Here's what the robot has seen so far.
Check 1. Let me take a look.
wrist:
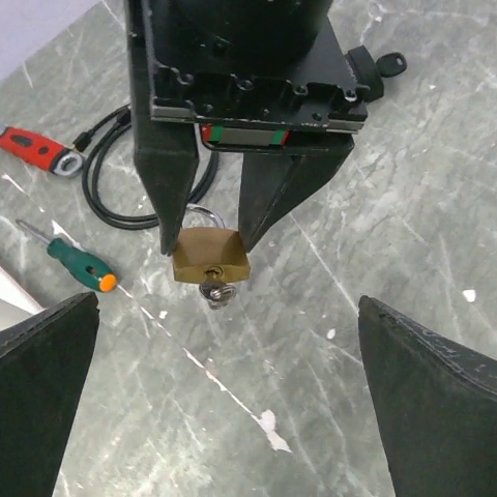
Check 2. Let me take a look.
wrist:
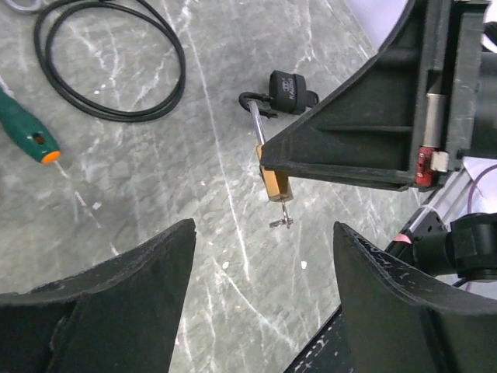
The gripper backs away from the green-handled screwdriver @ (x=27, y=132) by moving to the right.
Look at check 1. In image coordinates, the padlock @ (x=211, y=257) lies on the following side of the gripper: left.
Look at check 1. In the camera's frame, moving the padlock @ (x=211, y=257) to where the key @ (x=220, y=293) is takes 0.4 centimeters to the right, 1.6 centimeters down and 0.3 centimeters back.
